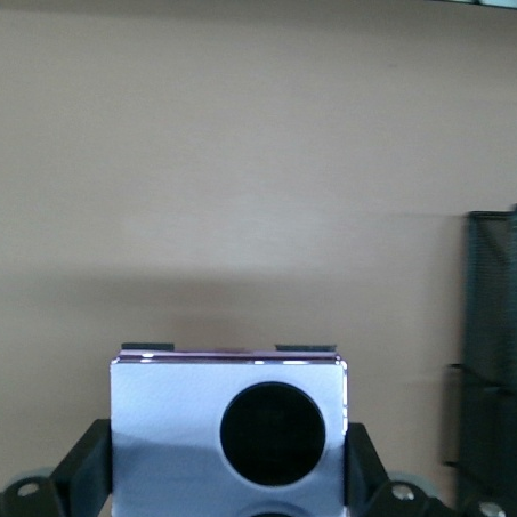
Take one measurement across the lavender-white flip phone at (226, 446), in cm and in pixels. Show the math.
Actual span: about 7.2 cm
Endpoints: (113, 446), (342, 446)
Apparent span = 342 - 113 = 229 px
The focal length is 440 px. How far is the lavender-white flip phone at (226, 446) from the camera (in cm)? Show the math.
Distance = focal length * actual span / apparent span = 440 * 7.2 / 229 = 13.8 cm
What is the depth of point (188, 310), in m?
0.369
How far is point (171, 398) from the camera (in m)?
0.138
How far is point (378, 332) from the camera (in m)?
0.383
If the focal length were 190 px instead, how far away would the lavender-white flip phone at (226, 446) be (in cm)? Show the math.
Distance = focal length * actual span / apparent span = 190 * 7.2 / 229 = 6.0 cm
